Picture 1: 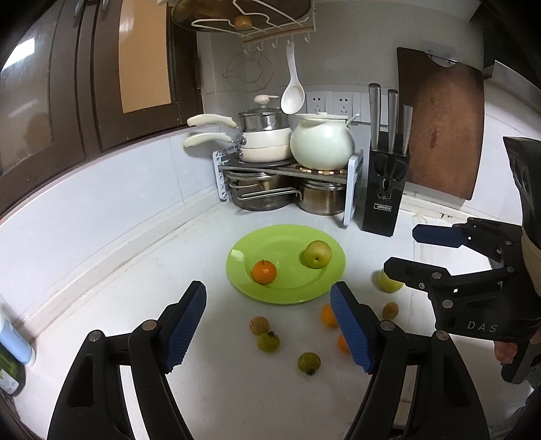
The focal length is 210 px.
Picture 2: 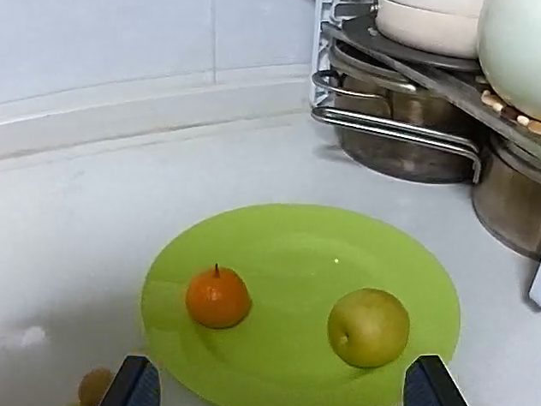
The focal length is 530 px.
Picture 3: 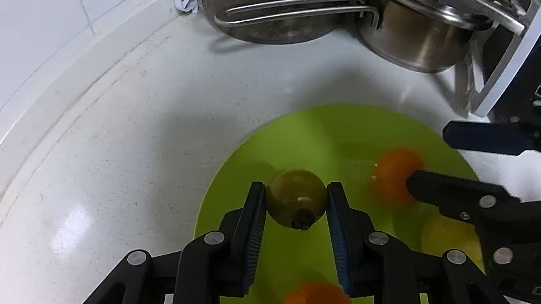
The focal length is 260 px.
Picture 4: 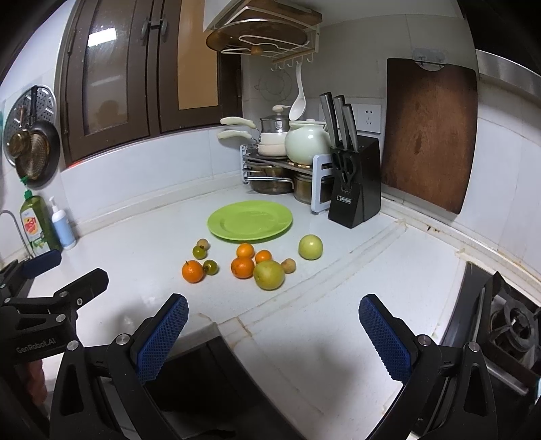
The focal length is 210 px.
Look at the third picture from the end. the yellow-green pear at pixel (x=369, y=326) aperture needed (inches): 2.0
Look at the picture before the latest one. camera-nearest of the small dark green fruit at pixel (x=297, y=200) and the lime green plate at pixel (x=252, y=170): small dark green fruit
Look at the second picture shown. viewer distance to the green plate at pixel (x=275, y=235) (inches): 17.0
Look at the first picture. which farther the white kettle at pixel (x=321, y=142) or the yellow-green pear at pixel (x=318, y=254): white kettle
